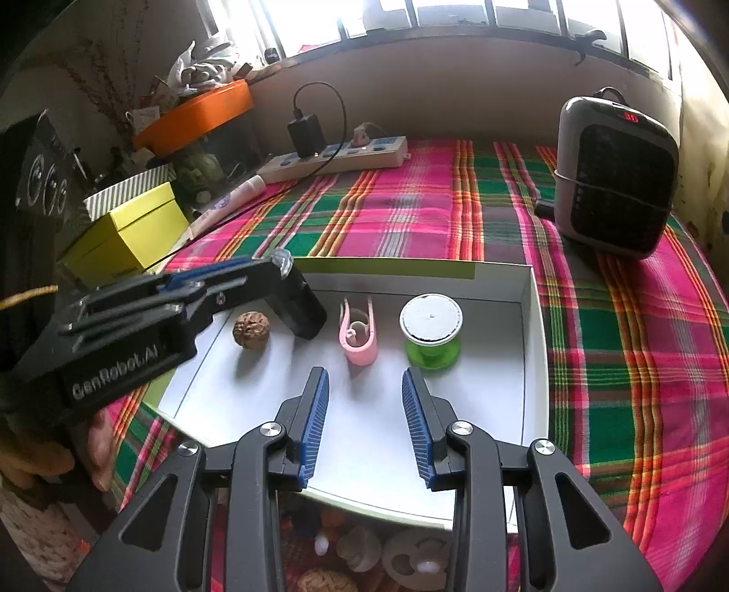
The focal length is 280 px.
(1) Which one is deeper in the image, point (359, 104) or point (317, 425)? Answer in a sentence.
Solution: That's point (359, 104).
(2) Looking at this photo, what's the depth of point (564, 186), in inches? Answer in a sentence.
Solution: It's roughly 6.7 inches from the lens.
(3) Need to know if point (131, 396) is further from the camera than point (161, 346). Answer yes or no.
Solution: yes
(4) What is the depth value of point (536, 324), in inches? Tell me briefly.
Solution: Estimated at 5.3 inches.
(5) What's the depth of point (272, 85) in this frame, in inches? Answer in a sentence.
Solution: I'd estimate 17.3 inches.
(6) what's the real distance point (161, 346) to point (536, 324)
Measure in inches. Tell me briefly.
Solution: Straight line: 6.6 inches.
